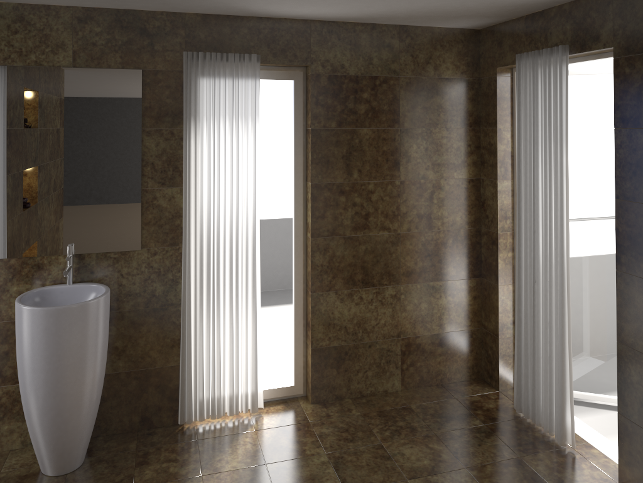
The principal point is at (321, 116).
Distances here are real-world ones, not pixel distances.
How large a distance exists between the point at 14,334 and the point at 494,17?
343 cm

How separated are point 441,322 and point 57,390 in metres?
2.41

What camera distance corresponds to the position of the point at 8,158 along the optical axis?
3039 mm

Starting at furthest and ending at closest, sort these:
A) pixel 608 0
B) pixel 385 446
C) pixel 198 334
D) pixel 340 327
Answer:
pixel 340 327, pixel 198 334, pixel 385 446, pixel 608 0

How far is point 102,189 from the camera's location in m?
3.18

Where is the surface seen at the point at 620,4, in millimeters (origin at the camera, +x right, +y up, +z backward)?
(1502, 563, -2725)

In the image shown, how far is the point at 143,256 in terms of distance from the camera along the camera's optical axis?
10.6 feet

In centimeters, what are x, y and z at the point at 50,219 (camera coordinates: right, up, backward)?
(-155, -58, -309)

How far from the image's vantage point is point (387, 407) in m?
3.48

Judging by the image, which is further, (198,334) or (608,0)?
(198,334)

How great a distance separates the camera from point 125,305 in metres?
3.21

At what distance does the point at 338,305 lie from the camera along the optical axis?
3.58m

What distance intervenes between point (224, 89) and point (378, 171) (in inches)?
45.9

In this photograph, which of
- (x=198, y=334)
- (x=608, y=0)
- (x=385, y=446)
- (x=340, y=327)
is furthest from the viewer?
(x=340, y=327)

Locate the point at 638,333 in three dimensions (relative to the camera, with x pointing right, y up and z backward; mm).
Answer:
(1527, -1045, -2617)

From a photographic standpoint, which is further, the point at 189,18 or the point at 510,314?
the point at 510,314

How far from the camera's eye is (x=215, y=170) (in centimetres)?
336

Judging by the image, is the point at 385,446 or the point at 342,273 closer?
the point at 385,446

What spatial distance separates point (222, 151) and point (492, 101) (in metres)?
1.88

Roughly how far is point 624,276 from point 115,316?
2.79m

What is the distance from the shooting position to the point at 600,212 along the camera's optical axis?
3.59 metres

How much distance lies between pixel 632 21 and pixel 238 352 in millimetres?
2901

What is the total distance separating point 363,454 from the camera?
2.98 m
